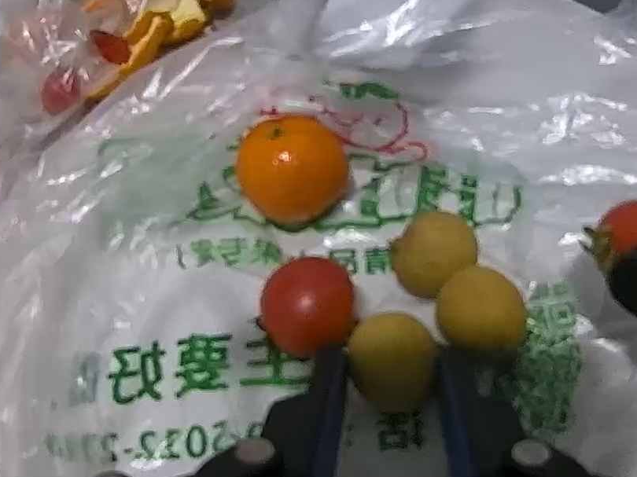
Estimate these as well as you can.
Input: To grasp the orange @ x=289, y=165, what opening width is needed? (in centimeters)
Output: 4.0 cm
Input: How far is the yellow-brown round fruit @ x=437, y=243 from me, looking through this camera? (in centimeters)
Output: I'd say 13.9 cm.
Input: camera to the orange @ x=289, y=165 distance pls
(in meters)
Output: Roughly 0.160 m from the viewpoint.
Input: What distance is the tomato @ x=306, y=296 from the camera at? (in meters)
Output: 0.130 m, roughly.
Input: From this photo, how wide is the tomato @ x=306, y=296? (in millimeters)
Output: Somewhere near 27 mm.
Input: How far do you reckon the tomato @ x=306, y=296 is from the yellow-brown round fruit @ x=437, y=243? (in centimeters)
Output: About 4.1 cm, straight-line.
